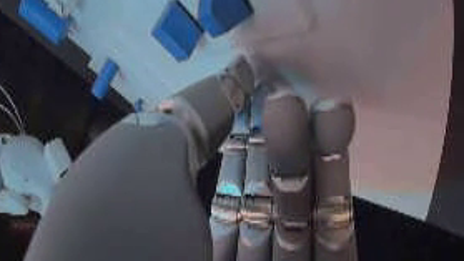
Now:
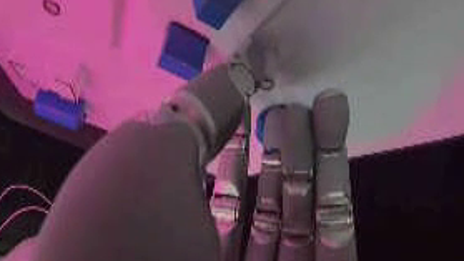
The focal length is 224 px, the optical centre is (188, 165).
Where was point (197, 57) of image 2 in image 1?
[189, 44]
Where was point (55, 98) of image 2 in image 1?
[43, 5]
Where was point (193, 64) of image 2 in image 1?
[185, 49]
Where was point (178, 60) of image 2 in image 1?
[173, 41]
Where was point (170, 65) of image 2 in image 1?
[164, 40]
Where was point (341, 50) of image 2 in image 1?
[316, 97]
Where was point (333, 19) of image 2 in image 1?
[317, 71]
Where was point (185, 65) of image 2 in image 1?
[177, 48]
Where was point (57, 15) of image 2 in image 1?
out of view
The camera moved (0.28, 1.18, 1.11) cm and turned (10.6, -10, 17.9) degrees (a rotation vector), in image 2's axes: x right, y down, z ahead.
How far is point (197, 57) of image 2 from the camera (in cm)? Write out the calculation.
In image 1: (189, 44)
Lens distortion: too large to triangulate
Estimated depth ≈ 10.3 cm
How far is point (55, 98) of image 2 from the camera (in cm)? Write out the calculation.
In image 1: (43, 5)
Lens distortion: too large to triangulate
Estimated depth ≈ 23.3 cm
